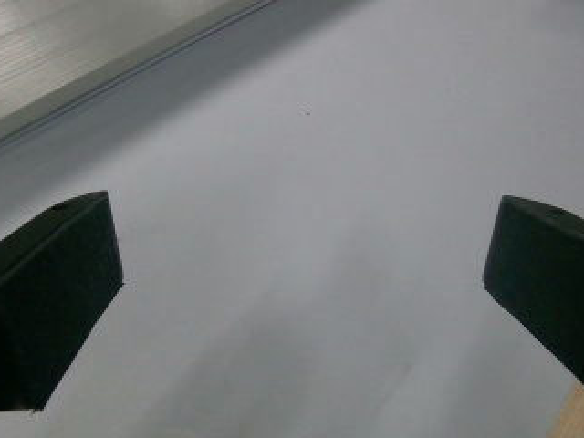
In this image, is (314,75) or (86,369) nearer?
(86,369)

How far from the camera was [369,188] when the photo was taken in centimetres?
18.5

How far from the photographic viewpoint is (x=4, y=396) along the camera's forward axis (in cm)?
6.2

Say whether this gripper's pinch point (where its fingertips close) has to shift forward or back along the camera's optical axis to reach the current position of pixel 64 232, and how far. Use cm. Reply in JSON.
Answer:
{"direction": "back", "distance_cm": 4.0}

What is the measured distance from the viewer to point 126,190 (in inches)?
7.07

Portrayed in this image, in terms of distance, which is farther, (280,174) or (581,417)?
(280,174)

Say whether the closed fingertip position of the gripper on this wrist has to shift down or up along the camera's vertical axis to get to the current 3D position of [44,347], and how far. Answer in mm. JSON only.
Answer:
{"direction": "down", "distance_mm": 20}

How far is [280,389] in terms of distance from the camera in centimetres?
13.5

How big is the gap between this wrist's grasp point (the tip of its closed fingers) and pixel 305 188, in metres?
0.074

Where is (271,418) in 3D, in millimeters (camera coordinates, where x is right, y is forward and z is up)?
(-7, 129, -66)

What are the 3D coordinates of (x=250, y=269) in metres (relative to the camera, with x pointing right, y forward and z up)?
(-0.017, 0.160, -0.020)

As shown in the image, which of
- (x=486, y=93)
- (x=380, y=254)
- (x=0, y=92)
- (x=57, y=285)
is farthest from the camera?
(x=486, y=93)

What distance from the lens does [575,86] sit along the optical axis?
0.235 metres

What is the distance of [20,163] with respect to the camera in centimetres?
18.6

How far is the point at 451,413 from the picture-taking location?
13.3cm

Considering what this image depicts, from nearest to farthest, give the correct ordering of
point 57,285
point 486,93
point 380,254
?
point 57,285, point 380,254, point 486,93

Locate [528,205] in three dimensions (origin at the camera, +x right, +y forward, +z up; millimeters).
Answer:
(51, 87, 3)

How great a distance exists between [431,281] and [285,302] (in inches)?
2.32

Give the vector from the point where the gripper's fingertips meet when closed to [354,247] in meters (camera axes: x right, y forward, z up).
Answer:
(0.021, 0.056, -0.010)

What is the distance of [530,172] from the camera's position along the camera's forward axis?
19.5cm

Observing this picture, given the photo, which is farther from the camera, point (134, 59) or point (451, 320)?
point (134, 59)

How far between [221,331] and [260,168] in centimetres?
8.0

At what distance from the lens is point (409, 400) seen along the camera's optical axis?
135 mm

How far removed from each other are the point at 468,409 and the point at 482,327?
0.102 feet

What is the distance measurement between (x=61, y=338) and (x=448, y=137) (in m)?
0.194

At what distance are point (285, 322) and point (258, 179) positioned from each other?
0.070m
